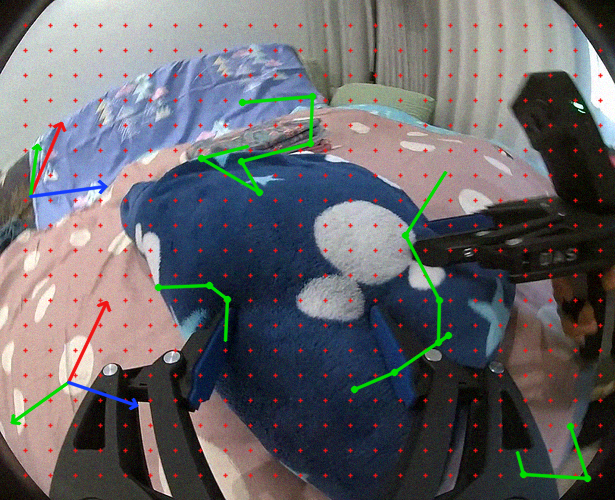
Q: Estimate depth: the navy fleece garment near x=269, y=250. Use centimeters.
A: Approximately 12 cm
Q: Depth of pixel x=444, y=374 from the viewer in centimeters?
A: Approximately 6 cm
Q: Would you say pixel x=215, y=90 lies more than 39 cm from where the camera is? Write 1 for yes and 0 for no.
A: 1
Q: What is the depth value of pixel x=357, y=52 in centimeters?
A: Approximately 99 cm
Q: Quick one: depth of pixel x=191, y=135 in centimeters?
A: Approximately 82 cm
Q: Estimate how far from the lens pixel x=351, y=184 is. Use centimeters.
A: Approximately 16 cm
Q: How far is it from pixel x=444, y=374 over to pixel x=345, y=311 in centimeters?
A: Approximately 6 cm
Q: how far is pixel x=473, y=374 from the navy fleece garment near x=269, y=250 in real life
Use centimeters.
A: Approximately 11 cm
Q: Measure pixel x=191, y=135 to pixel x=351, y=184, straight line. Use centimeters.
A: Approximately 93 cm
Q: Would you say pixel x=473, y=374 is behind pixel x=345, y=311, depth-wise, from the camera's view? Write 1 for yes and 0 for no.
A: 0
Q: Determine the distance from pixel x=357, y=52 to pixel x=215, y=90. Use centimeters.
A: Approximately 84 cm
